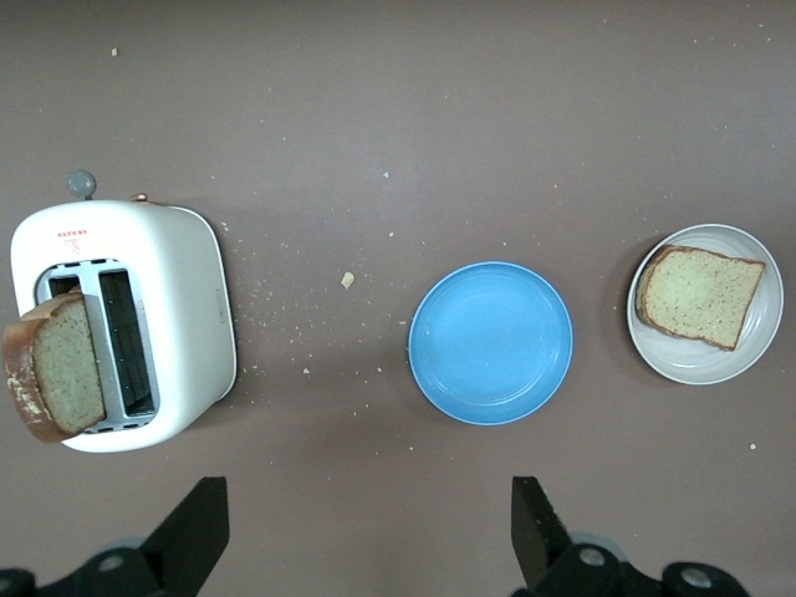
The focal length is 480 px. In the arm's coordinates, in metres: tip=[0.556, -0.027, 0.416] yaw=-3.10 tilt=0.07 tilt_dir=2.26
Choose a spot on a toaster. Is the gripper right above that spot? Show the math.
Toaster: pixel (175, 310)
Where the gripper would land: (379, 305)
Gap right in the image ≈ -0.179 m
Gap up in the image ≈ 0.022 m
Image right, in the arm's axes = (cos(yaw), sin(yaw)) = (cos(-3.10), sin(-3.10)) = (-0.999, -0.042)
Image up, in the arm's axes = (-sin(yaw), cos(yaw)) = (0.042, -0.999)
Move = gap right * image right + gap up * image up = -0.179 * (-0.999, -0.042) + 0.022 * (0.042, -0.999) = (0.180, -0.014) m
New position = tip + move = (0.556, -0.027) + (0.180, -0.014) = (0.736, -0.041) m
Distance to move = sqrt(0.180^2 + (-0.014)^2) = 0.181 m
Lined up (within 0.02 m)? 0.181 >= 0.02, so no
